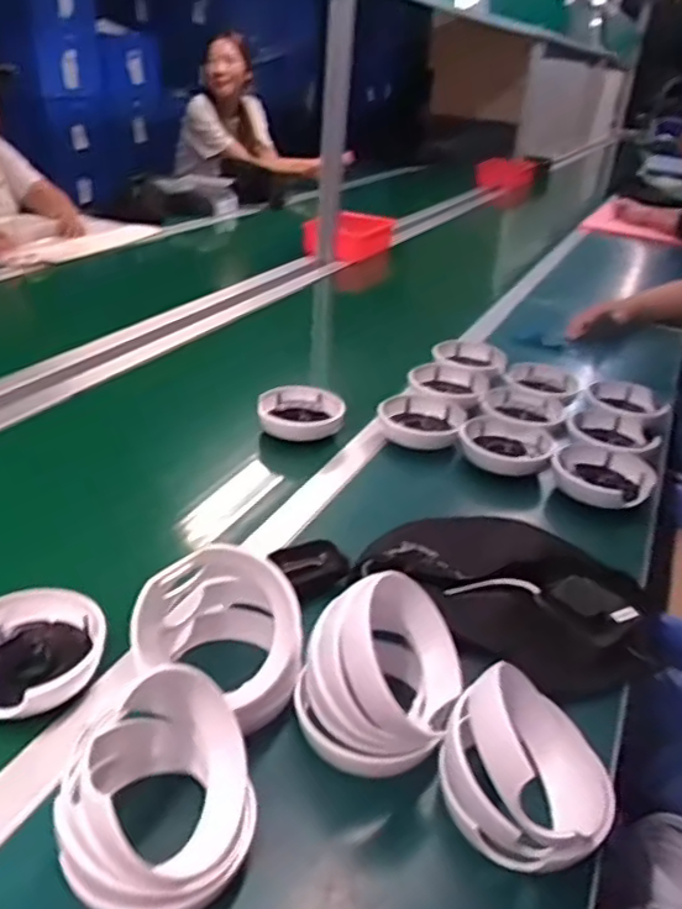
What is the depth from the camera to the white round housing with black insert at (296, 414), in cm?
96.6
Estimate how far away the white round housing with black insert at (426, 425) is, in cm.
97.7
